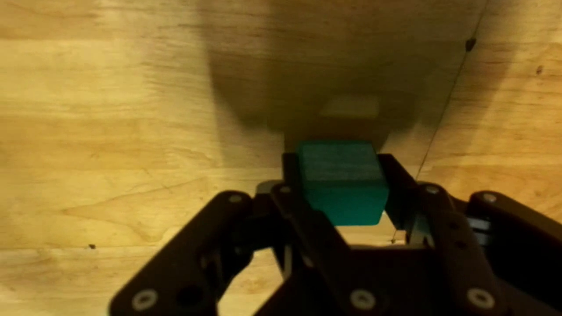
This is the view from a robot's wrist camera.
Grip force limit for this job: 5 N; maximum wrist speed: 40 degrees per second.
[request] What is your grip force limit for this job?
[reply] The grip force limit is 5 N.
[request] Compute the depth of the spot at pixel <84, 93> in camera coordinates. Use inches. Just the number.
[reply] 5.5
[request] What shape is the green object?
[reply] It is shaped like a cube, with flat faces and straight edges.
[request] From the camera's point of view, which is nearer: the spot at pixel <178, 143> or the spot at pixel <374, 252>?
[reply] spot at pixel <374, 252>
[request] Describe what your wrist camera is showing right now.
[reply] A dark gripper reaches in from the bottom of the view, with a green block between its fingers. Below is a light wooden surface with visible grain, a thin dark line and a few small dark spots. A soft shadow falls across the wood near the middle.
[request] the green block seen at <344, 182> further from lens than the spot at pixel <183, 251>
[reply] yes
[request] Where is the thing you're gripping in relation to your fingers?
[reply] Between your two fingers
